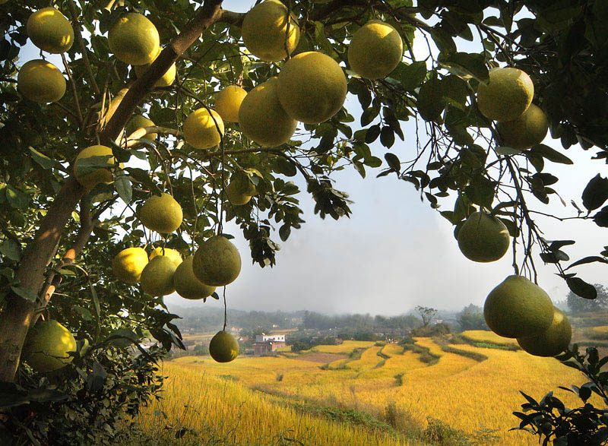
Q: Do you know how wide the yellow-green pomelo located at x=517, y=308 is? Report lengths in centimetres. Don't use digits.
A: sixteen centimetres
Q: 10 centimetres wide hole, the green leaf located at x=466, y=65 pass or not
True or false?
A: true
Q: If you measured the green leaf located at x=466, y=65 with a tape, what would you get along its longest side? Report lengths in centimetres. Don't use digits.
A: ten centimetres
